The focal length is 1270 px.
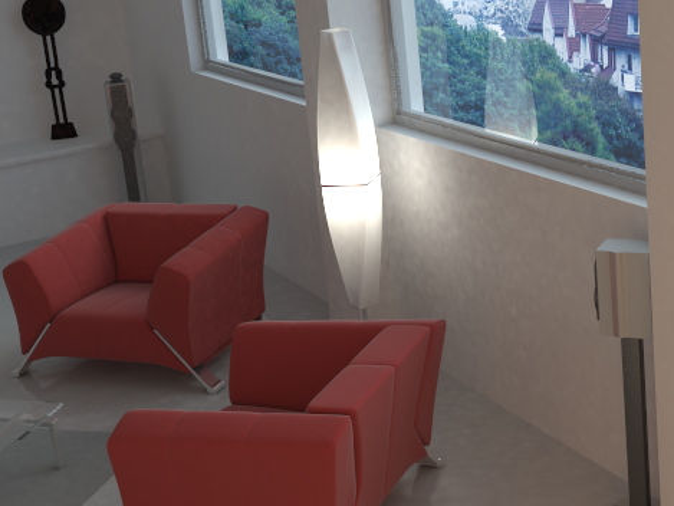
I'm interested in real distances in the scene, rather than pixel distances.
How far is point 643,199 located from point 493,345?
139 cm

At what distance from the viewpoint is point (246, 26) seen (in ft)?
26.9

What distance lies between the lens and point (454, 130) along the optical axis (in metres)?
6.04

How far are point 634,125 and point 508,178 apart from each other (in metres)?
0.79

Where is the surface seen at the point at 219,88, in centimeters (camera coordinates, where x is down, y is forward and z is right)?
(-111, 853, -79)

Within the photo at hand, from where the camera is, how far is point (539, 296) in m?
5.48

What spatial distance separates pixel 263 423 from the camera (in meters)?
4.43

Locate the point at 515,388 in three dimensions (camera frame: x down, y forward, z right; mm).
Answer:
(619, 5856, 816)

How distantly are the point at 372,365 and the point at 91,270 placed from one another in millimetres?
2810

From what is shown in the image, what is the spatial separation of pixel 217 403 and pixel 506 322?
5.10 feet

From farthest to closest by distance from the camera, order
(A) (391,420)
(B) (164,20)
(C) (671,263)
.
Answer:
(B) (164,20), (A) (391,420), (C) (671,263)

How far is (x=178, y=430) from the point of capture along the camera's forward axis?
454 centimetres

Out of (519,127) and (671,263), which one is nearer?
(671,263)

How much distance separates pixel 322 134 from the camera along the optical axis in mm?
6004

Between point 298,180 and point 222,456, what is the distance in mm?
3399

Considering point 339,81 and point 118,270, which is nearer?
point 339,81

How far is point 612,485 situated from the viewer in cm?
519

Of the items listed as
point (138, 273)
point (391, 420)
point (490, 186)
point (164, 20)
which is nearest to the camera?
point (391, 420)

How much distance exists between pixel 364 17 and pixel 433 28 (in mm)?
477

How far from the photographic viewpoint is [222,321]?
6.76 metres

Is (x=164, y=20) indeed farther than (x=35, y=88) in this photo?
No

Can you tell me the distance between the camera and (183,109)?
933 centimetres

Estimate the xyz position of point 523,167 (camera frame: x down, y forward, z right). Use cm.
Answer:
(-37, 543, 80)
